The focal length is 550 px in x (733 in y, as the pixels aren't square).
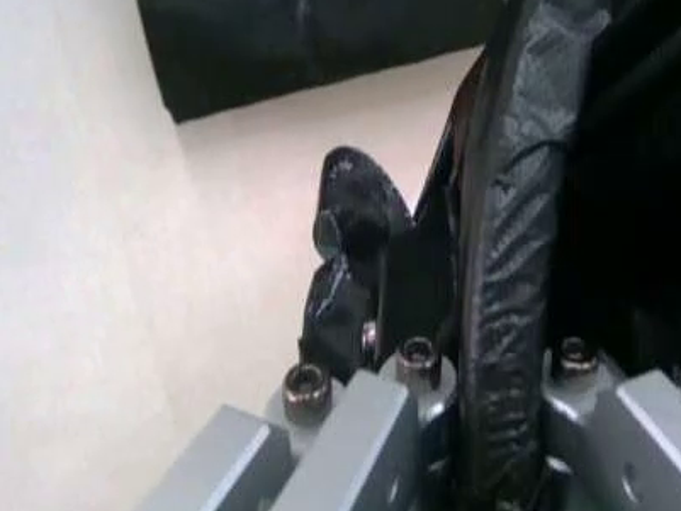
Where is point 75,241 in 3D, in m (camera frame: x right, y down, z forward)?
(-0.158, -0.007, 0.356)

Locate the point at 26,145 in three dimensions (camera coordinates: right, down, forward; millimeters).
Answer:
(-172, -47, 328)

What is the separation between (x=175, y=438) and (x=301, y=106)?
211 millimetres

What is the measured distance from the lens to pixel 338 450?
0.077 meters

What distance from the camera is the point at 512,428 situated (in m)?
0.087

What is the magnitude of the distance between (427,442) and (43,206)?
1.034ft

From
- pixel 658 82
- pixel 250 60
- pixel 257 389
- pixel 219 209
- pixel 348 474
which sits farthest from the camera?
pixel 257 389

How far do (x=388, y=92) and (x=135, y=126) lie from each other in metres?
0.160

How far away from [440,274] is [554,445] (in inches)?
1.39

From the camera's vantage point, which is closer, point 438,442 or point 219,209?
point 438,442

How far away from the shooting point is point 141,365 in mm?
401

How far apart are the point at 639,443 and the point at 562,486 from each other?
0.067 ft

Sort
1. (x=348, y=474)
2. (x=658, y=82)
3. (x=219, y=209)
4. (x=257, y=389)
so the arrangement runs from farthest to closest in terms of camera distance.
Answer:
(x=257, y=389)
(x=219, y=209)
(x=658, y=82)
(x=348, y=474)

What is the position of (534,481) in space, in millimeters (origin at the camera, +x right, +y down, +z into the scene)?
(32, 28, 89)

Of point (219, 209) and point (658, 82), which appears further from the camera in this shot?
point (219, 209)

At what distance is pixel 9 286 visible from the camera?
0.355m

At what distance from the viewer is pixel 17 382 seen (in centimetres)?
37.9

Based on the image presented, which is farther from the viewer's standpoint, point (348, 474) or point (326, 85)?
point (326, 85)

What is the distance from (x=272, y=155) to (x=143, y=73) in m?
0.085

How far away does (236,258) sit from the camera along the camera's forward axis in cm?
39.2

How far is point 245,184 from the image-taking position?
14.73 inches

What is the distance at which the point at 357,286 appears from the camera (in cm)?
13.9

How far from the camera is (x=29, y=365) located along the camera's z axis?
0.377 meters
